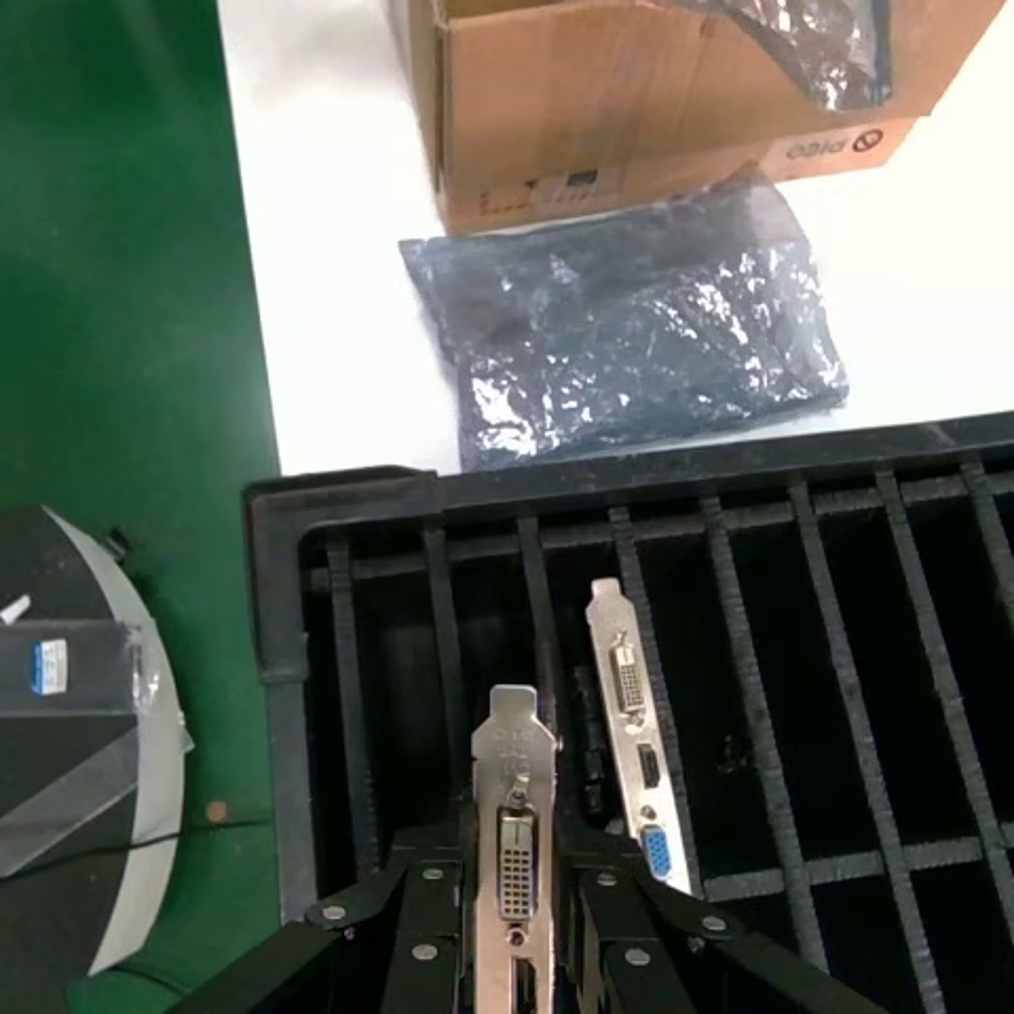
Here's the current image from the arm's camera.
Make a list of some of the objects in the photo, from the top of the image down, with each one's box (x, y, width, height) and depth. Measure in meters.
1. brown cardboard box: [391, 0, 612, 232]; 0.441 m
2. clear plastic bag: [676, 0, 215, 112]; 0.287 m
3. clear plastic bag: [401, 177, 446, 294]; 0.477 m

